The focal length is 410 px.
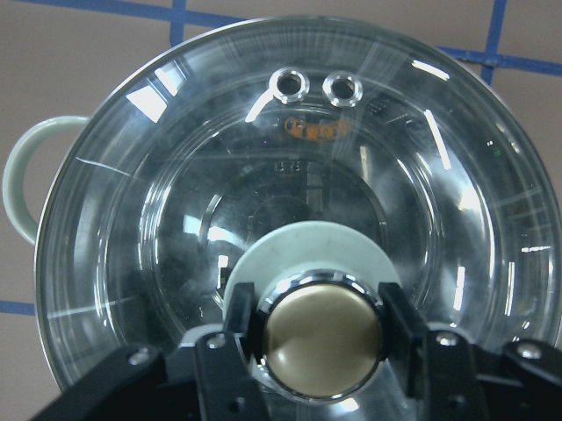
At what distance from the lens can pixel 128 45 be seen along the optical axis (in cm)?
30.4

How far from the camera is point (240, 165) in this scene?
0.18 m

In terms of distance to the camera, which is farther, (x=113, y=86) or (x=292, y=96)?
(x=113, y=86)

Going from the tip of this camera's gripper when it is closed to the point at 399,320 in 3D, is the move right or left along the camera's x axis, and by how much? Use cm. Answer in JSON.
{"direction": "right", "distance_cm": 2.3}

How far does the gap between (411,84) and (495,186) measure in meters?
0.06

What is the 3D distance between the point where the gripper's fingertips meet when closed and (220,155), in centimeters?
7.8

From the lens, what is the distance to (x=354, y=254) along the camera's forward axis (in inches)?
5.65

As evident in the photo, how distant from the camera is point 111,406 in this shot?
9.0 cm

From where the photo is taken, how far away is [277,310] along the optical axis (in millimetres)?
126

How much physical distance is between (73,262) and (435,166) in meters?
0.16

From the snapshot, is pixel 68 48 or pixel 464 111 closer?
pixel 464 111

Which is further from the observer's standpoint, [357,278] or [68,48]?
[68,48]

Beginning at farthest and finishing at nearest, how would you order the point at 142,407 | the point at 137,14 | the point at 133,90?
the point at 137,14
the point at 133,90
the point at 142,407

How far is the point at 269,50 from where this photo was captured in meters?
0.17

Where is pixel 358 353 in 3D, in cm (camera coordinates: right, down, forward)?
(2.2, 4.5, 12.7)

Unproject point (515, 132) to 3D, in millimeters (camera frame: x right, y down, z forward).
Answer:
(97, -32, 175)

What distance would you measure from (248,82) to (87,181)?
78 millimetres

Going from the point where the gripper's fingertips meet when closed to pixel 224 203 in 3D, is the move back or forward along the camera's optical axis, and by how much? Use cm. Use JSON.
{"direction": "forward", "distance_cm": 2.8}

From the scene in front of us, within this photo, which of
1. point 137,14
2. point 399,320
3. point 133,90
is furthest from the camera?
point 137,14

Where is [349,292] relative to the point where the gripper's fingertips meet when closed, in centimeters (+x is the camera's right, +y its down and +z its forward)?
(0.7, -1.3, -3.4)

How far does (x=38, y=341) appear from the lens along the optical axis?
1.071 ft

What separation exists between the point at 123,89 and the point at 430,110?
0.421 ft

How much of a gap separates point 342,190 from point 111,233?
4.12 inches

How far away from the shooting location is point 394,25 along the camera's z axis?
0.31 metres

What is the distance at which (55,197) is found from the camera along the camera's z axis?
166 millimetres

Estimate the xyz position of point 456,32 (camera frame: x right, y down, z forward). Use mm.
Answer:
(129, -135, 314)

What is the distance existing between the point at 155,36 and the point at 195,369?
27.5 cm
